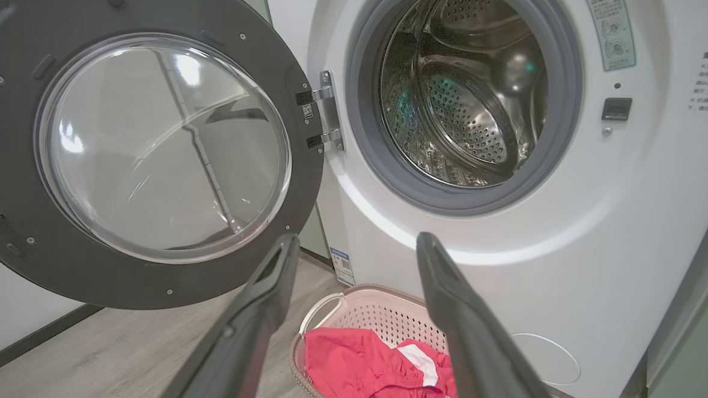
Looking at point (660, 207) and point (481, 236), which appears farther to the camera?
point (481, 236)

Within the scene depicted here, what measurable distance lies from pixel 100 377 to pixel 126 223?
59.1 cm

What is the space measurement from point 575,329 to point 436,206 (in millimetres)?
270

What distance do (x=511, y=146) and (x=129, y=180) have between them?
0.775 m

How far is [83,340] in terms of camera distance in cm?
80.2

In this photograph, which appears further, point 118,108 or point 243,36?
point 243,36

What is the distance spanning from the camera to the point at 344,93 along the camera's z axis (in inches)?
20.67

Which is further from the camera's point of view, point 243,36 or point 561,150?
point 243,36

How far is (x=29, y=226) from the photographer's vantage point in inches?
12.75

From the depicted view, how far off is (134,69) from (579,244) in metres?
0.590

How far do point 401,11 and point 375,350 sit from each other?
1.787 ft

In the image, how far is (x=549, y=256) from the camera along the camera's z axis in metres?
0.380

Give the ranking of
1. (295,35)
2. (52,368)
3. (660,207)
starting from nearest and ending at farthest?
(660,207) → (295,35) → (52,368)

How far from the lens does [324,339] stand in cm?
51.1

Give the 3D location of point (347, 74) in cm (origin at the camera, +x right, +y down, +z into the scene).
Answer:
(-1.1, -20.7, 50.3)

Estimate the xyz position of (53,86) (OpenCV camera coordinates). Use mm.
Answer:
(-333, -125, 319)

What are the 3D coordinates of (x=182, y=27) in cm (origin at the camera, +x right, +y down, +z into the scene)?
(-21.7, -21.8, 38.0)

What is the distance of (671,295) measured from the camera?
30.4cm

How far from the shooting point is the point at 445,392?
45.7 centimetres

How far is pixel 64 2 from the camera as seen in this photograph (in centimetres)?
30.7

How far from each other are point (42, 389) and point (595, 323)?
1190 millimetres

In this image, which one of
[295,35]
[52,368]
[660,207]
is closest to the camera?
[660,207]

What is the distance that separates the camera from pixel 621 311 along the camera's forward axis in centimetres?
34.7
